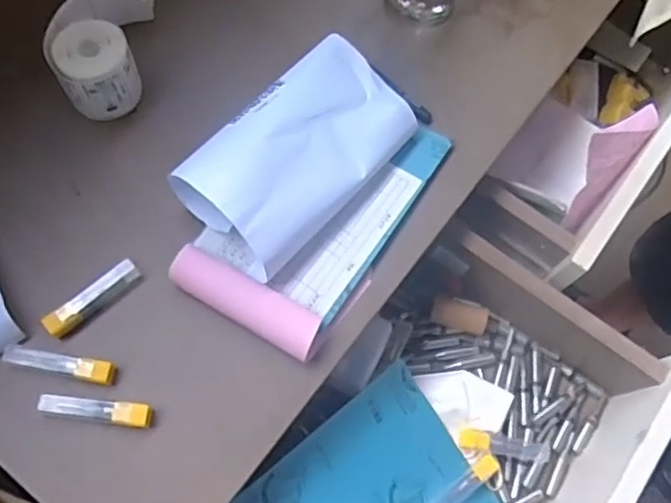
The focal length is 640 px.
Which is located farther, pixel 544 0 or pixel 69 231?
pixel 544 0

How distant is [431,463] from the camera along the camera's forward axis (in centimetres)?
62.6

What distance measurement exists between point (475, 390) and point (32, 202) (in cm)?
46.7

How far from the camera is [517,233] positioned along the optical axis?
0.68 meters

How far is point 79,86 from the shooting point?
0.56 m

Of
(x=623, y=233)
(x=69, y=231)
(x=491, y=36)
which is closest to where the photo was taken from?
(x=69, y=231)

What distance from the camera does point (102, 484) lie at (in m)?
0.49

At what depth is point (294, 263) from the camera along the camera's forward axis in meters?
0.56

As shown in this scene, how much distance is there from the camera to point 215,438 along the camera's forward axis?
1.702 feet

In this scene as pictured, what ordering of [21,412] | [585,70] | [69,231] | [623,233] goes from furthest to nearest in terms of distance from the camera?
[623,233] > [585,70] > [69,231] > [21,412]

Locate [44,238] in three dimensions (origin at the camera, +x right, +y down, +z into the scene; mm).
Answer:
(-260, -12, 564)

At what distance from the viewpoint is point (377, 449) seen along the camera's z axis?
0.61m

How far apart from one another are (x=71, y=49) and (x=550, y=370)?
1.861ft

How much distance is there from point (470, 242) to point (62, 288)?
1.242 feet

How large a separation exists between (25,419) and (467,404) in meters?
0.41

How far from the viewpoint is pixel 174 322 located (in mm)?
551

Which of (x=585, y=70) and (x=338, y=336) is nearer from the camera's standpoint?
(x=338, y=336)

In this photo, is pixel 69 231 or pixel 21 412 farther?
pixel 69 231

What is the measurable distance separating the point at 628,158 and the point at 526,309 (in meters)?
0.19

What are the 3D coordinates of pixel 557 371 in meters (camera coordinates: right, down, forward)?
(0.235, 0.127, 0.687)

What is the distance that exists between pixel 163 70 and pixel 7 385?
0.32 m

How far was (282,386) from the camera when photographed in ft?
1.73

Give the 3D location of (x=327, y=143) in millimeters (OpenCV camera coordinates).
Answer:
(-7, -94, 557)
